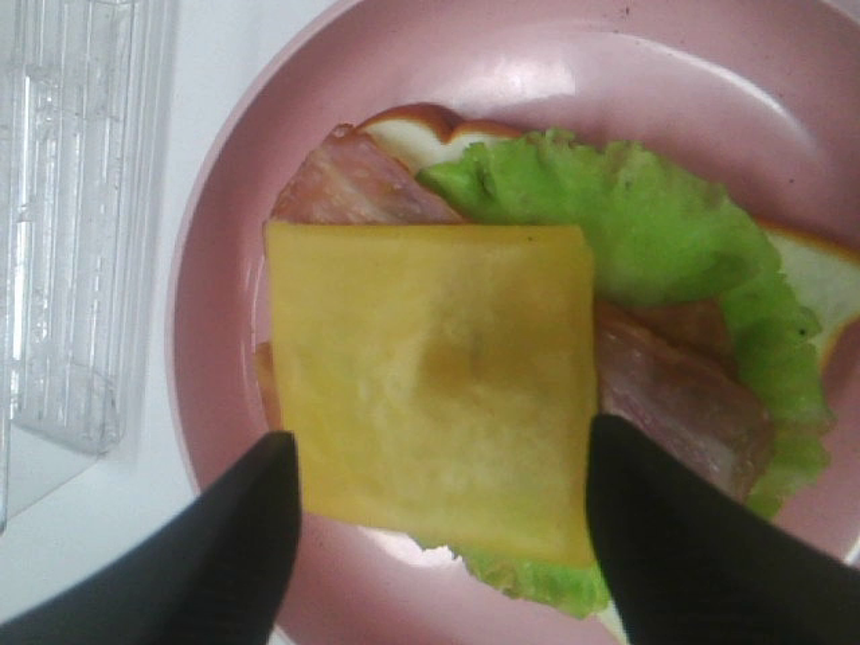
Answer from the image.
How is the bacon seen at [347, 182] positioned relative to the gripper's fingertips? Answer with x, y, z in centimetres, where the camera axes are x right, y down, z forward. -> [-2.1, -6.0, 4.7]
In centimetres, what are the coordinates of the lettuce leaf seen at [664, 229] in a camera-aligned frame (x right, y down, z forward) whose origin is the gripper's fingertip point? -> [5.0, -4.6, 2.4]
